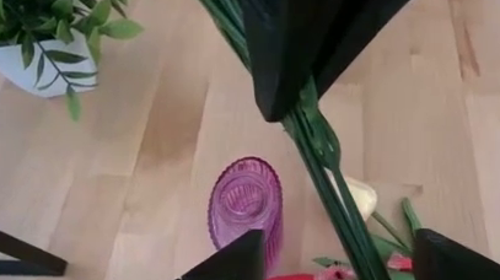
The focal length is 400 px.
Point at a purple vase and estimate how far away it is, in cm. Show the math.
Position in the image: (246, 199)
Edge pixels: (208, 215), (281, 215)
Apparent size = 281 − 208 = 73 px
True size ≈ 4.4 cm
Distance = focal length × true size ÷ apparent size = 400 × 4.4 ÷ 73 = 24.1 cm
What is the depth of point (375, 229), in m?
0.308
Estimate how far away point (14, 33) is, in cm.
27.7
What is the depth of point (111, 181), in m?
0.323
